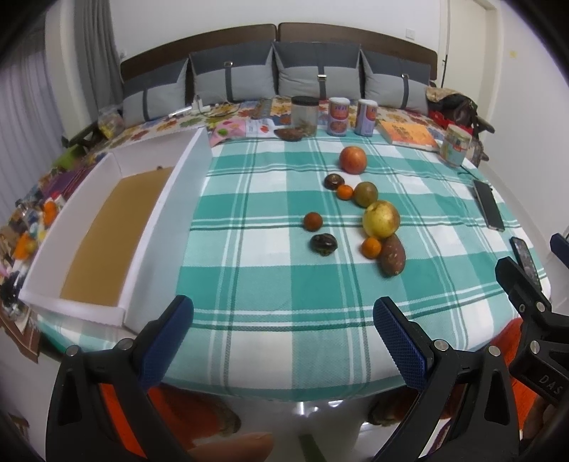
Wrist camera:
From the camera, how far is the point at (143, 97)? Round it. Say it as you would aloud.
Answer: one hundred eight centimetres
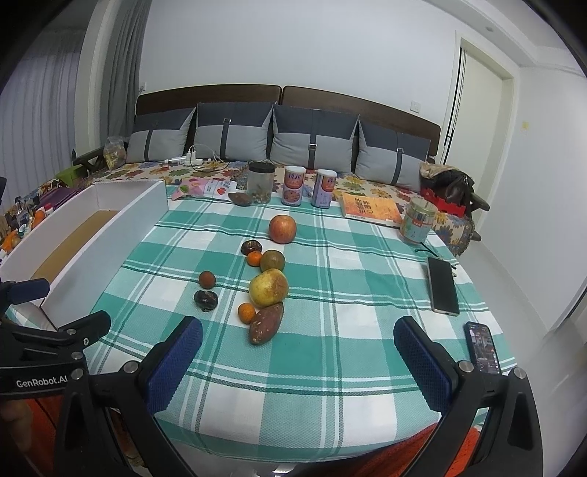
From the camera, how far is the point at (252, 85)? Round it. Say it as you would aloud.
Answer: one hundred twenty-nine centimetres
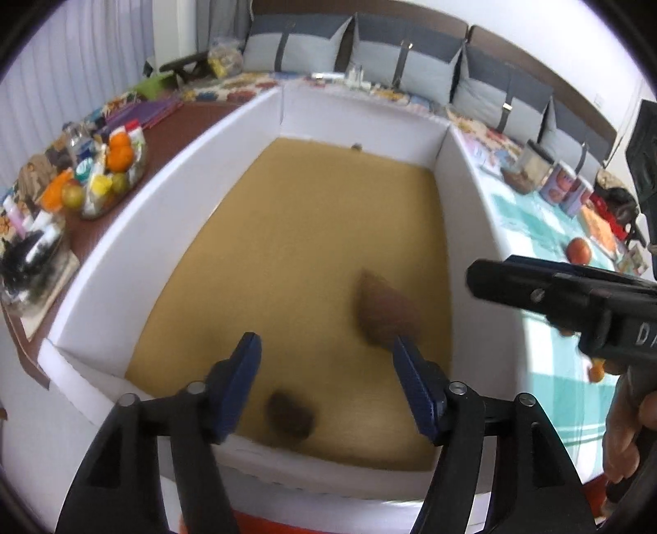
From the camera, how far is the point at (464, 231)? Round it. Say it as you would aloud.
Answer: twenty-five centimetres
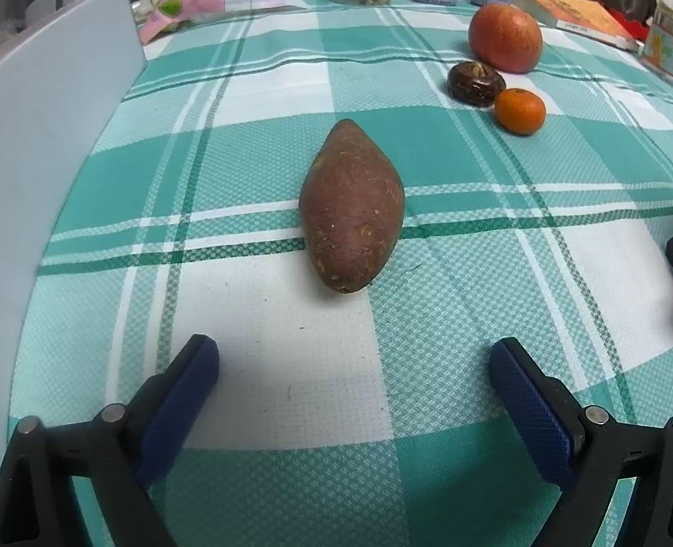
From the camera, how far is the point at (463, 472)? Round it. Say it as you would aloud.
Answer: nine centimetres
